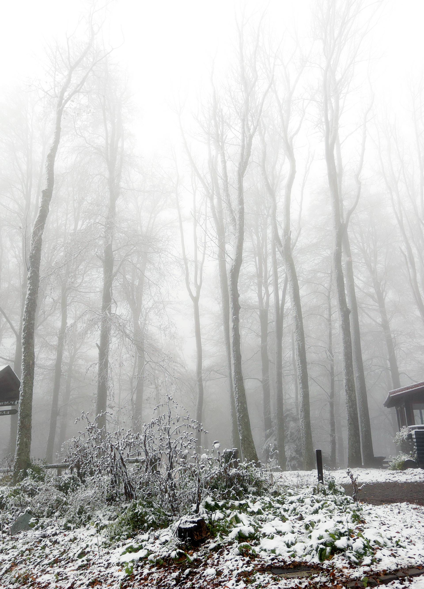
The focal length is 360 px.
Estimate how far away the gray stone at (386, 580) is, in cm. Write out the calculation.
Edge pixels: (379, 581), (397, 577)
Physical span: about 17.2 cm
Span in pixels = sqrt((397 - 379)^2 + (581 - 577)^2) = 18 px
Distance = focal length * physical span / span in pixels = 360 * 17.2 / 18 = 344.0 cm
